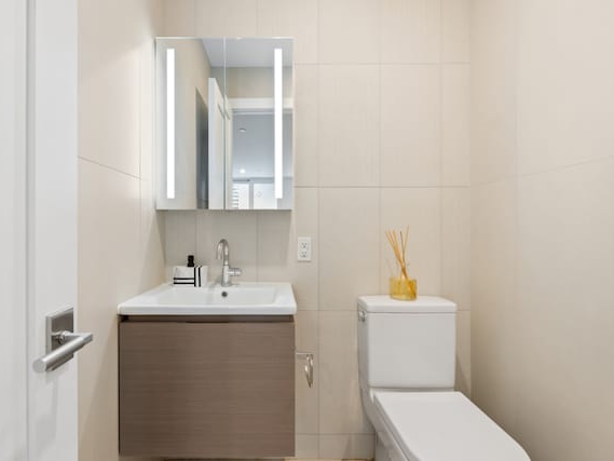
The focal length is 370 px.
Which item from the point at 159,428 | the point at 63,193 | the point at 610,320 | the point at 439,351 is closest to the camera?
the point at 63,193

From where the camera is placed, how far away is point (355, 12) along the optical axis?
171 centimetres

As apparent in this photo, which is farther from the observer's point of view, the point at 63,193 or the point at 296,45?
the point at 296,45

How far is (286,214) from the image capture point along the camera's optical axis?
1721mm

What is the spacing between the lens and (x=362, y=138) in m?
1.72

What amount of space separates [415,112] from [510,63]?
41 cm

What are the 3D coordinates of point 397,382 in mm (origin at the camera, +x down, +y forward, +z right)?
(618, 1509, 367)

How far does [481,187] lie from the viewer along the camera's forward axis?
1638 mm

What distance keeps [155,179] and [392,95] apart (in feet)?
3.69

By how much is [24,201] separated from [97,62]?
2.52 feet

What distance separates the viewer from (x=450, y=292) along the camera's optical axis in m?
1.74

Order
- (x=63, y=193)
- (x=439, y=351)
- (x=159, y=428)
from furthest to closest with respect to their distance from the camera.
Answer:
(x=439, y=351), (x=159, y=428), (x=63, y=193)

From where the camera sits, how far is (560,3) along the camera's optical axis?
1.20 metres

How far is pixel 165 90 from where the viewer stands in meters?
1.55

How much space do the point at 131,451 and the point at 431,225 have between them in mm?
1479

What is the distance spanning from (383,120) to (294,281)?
85 centimetres

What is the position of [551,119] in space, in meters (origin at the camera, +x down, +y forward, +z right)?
(-0.36, 1.23, 0.80)

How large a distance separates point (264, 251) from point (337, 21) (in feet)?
3.64

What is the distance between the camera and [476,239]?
1.69m

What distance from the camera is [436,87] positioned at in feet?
5.68

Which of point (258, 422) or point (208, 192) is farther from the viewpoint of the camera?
point (208, 192)

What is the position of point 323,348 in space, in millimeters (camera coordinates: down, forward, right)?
(542, 1705, 74)

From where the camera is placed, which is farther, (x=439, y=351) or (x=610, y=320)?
(x=439, y=351)
